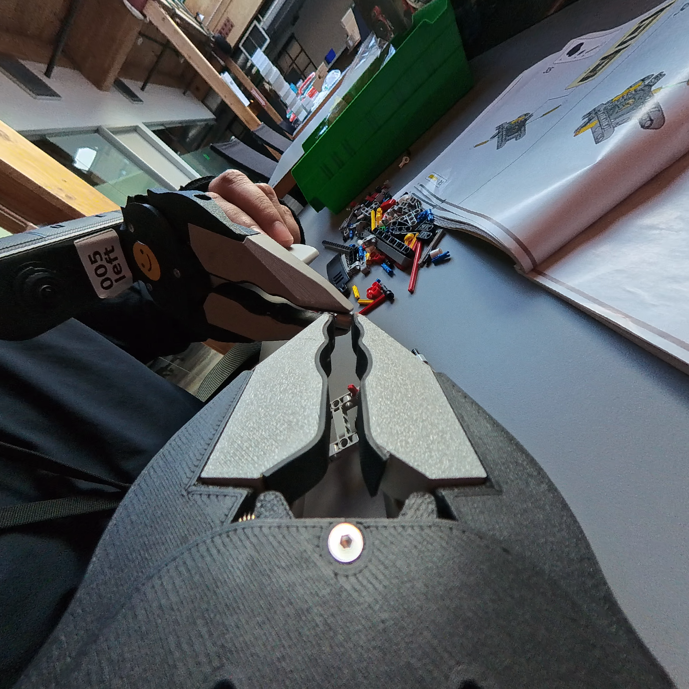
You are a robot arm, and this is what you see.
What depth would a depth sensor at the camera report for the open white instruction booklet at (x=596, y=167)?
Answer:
15.0 centimetres.
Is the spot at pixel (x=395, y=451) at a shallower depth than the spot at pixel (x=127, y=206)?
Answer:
Yes.
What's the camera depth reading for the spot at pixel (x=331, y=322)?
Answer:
12.5 centimetres.
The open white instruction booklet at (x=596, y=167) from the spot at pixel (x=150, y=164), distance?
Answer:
526.7 centimetres.
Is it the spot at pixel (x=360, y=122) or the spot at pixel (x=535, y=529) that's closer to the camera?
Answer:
The spot at pixel (x=535, y=529).
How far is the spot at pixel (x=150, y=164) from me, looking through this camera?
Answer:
394.6 centimetres.
